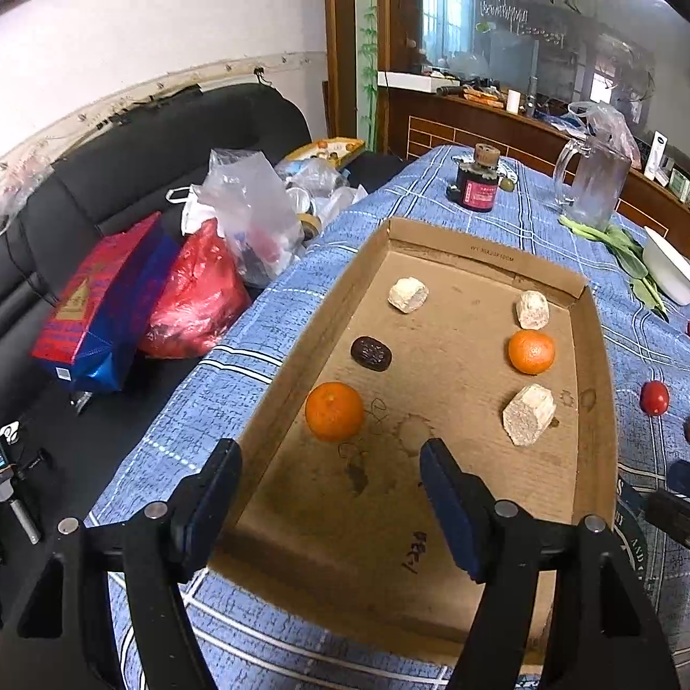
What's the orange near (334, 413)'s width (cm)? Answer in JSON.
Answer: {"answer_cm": 3.2}
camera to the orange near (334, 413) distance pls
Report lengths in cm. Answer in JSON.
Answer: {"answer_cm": 17.4}
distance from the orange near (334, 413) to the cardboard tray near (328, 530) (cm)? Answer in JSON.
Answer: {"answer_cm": 6.4}
